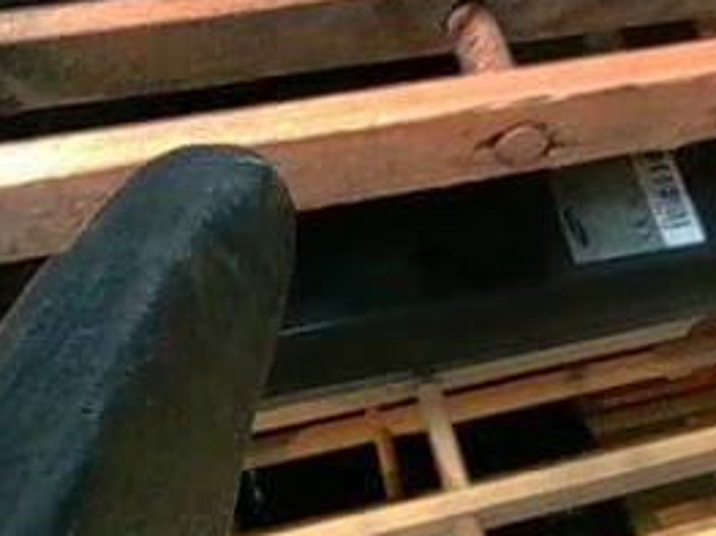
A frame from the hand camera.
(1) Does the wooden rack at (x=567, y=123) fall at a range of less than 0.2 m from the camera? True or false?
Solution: true
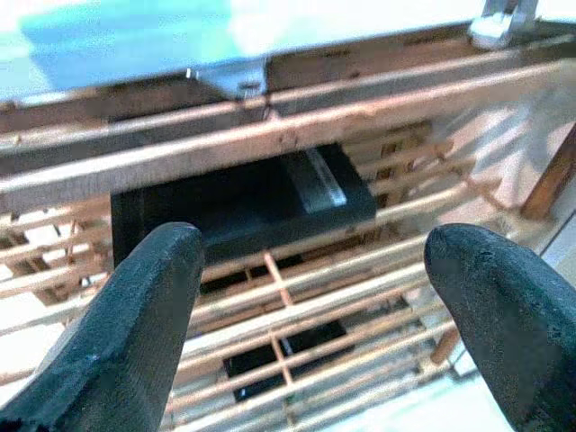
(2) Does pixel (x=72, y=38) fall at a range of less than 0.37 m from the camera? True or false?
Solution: true
